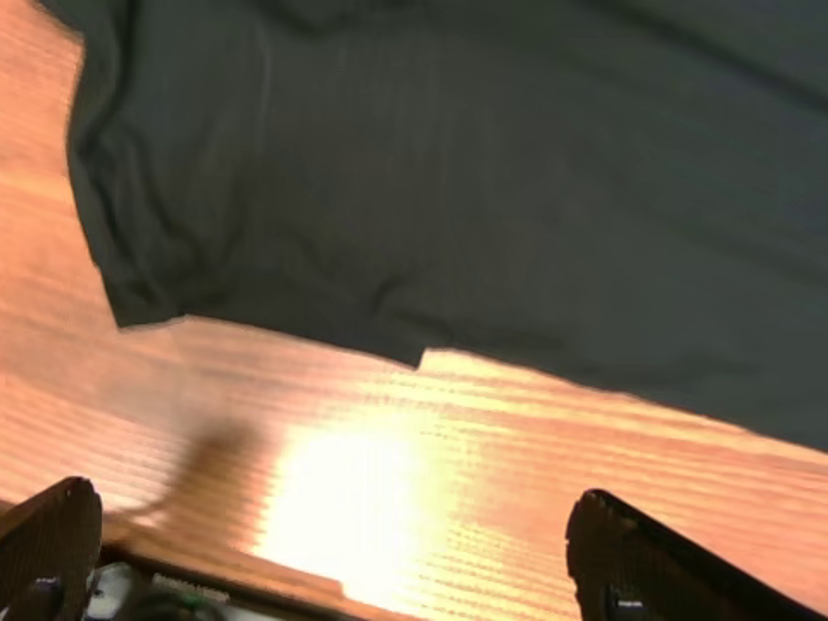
What forward advance puts the fingertips level with the black T-shirt at pixel 556,187 in m?

~0.243 meters

left or right of the gripper, the black T-shirt at pixel 556,187?

right

